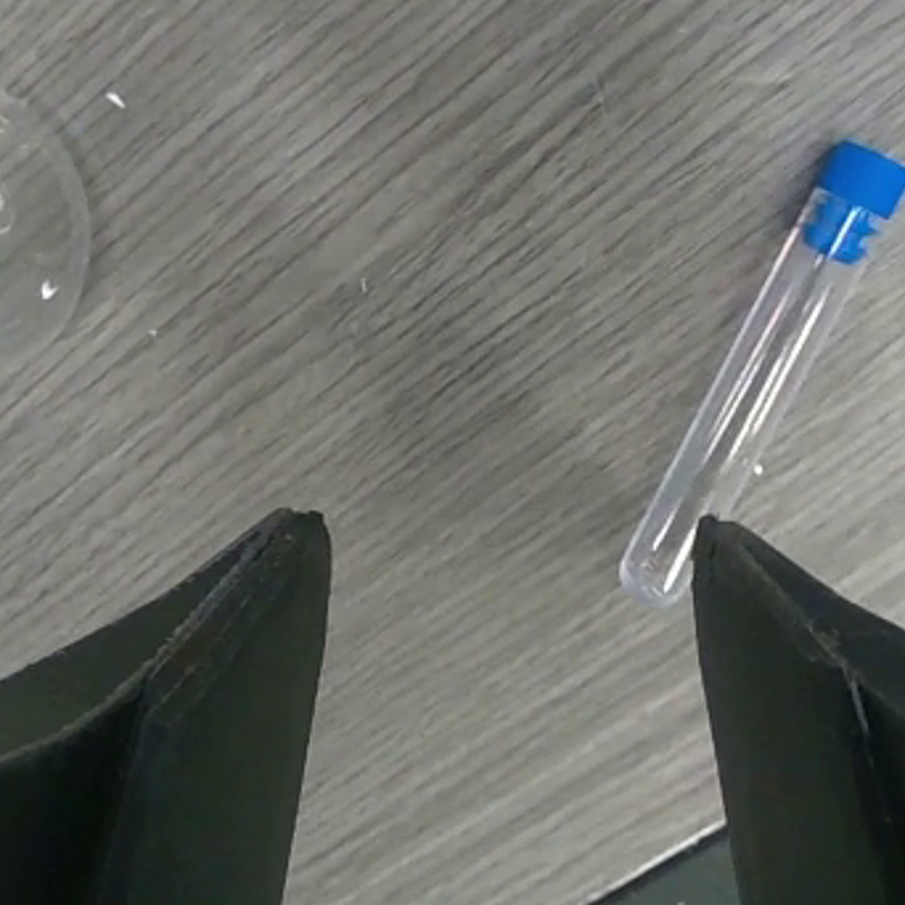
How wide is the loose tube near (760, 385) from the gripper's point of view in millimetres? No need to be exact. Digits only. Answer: 13
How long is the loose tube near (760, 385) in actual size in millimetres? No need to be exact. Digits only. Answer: 86
